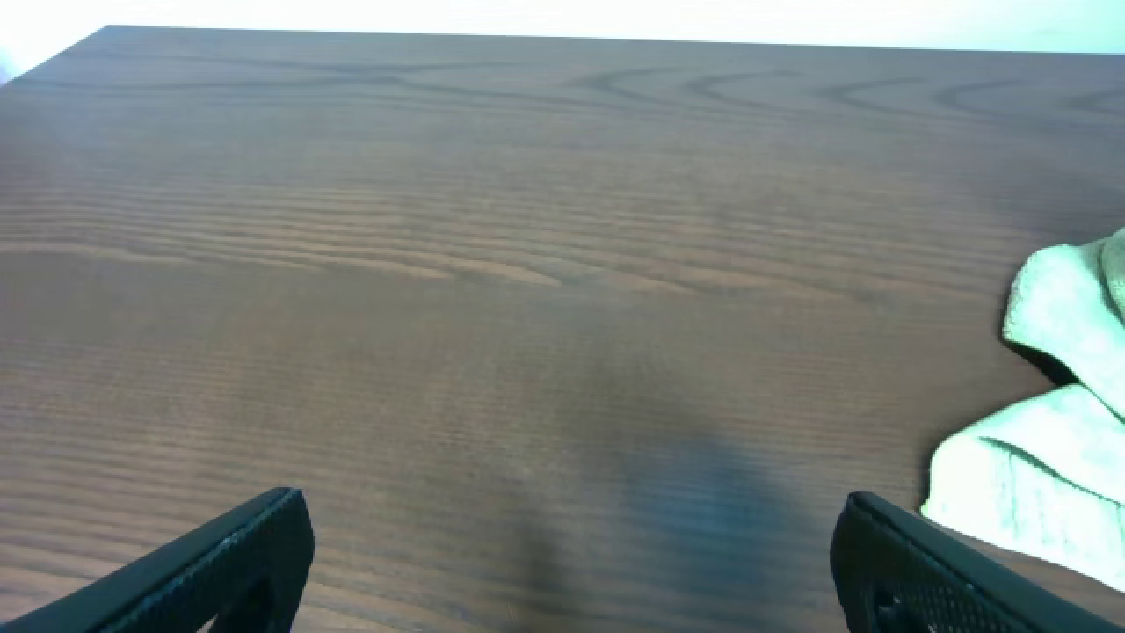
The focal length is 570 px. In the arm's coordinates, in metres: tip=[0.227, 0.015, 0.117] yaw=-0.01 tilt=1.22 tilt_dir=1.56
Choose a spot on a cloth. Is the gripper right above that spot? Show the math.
Cloth: at (1029, 468)
Spot straight below the gripper: below the image
Offset right in the image ≈ 0.197 m
Offset up in the image ≈ 0.079 m
Image right, in the arm's axes = (cos(yaw), sin(yaw)) = (cos(-0.01), sin(-0.01)) = (1.000, -0.010)
Image up, in the arm's axes = (-sin(yaw), cos(yaw)) = (0.010, 1.000)
Move = offset right × image right + offset up × image up = 0.197 × (1.000, -0.010) + 0.079 × (0.010, 1.000) = (0.198, 0.077) m
Goal = tip + move = (0.227, 0.015) + (0.198, 0.077) = (0.425, 0.092) m
Distance to move = √(0.198² + 0.077²) = 0.212 m
Lined up (within 0.02 m)? 0.212 ≥ 0.02, so no
